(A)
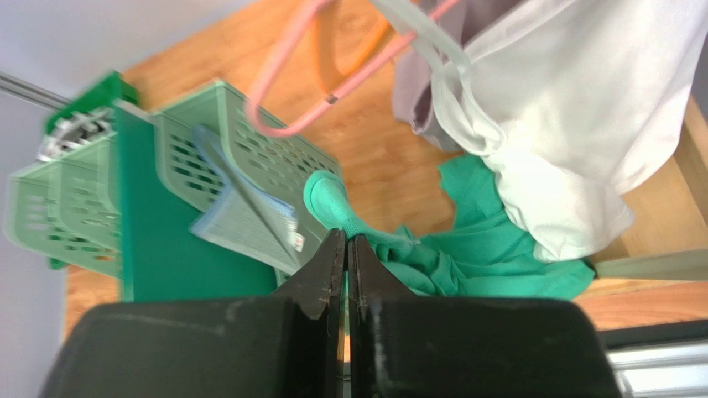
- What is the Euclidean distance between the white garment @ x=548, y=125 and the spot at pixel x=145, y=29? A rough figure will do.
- The white garment @ x=548, y=125 and the spot at pixel x=145, y=29 are 82 centimetres apart.
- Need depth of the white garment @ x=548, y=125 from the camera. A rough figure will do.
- The white garment @ x=548, y=125 sits 32 centimetres from the camera.
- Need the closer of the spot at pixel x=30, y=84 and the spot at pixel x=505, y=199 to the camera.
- Of the two, the spot at pixel x=30, y=84 and the spot at pixel x=505, y=199, the one nearest the camera is the spot at pixel x=505, y=199.
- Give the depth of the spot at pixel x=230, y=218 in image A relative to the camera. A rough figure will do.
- Measured from the camera, the spot at pixel x=230, y=218 in image A is 37 centimetres away.
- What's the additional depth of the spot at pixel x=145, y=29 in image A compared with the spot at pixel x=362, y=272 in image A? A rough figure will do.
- The distance from the camera to the spot at pixel x=145, y=29 in image A exceeds that to the spot at pixel x=362, y=272 in image A by 66 centimetres.
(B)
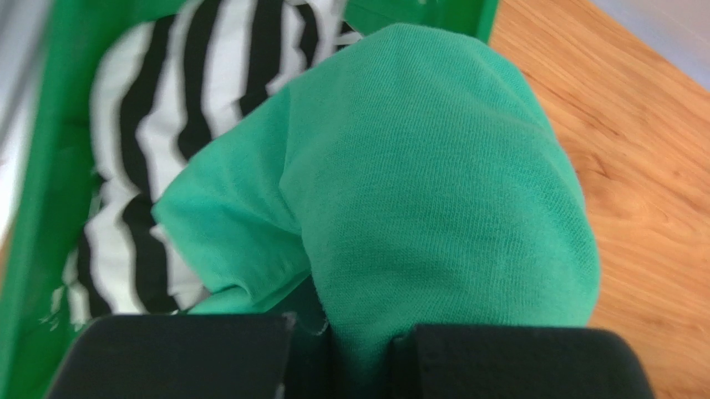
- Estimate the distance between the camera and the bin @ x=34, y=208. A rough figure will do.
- From the lens, the bin @ x=34, y=208 is about 19 centimetres away.
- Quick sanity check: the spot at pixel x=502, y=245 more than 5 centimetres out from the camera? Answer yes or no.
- Yes.
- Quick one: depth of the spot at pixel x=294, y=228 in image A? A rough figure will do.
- The spot at pixel x=294, y=228 in image A lies at roughly 36 centimetres from the camera.
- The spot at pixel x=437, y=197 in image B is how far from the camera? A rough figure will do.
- The picture puts the spot at pixel x=437, y=197 in image B at a depth of 8 centimetres.
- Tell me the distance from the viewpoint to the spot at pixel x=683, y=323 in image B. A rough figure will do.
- From where the picture was taken, the spot at pixel x=683, y=323 in image B is about 44 centimetres away.
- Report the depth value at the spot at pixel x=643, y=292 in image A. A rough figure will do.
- Seen from the camera, the spot at pixel x=643, y=292 in image A lies at a depth of 40 centimetres.
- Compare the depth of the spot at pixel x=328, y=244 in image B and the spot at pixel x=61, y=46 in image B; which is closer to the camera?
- Weighing the spot at pixel x=328, y=244 in image B against the spot at pixel x=61, y=46 in image B for camera distance, the nearer is the spot at pixel x=328, y=244 in image B.
